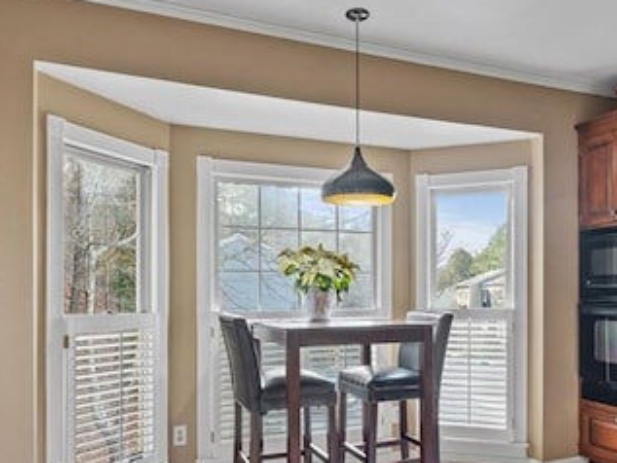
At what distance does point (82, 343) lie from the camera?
3.18m

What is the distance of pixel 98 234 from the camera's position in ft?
11.2

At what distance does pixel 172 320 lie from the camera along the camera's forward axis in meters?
3.72

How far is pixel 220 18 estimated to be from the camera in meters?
3.22

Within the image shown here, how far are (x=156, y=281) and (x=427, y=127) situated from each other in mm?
1918

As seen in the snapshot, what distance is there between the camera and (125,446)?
3.33m

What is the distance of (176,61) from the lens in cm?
314

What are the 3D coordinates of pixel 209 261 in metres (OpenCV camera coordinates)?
(-0.62, 0.21, 3.82)

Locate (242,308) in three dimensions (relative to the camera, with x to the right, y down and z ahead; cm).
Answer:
(-43, 52, 394)

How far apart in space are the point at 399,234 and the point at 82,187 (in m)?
2.15

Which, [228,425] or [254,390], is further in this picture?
[228,425]

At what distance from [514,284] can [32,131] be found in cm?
304

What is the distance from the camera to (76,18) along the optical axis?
298 centimetres

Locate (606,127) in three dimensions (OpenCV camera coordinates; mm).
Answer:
(1933, -661, 3831)

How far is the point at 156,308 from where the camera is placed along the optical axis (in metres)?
3.59

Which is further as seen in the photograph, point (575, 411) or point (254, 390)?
point (575, 411)

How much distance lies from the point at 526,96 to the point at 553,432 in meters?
2.25

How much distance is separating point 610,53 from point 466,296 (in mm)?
1762

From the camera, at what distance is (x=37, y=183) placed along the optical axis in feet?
9.78

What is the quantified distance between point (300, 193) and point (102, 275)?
1438 millimetres
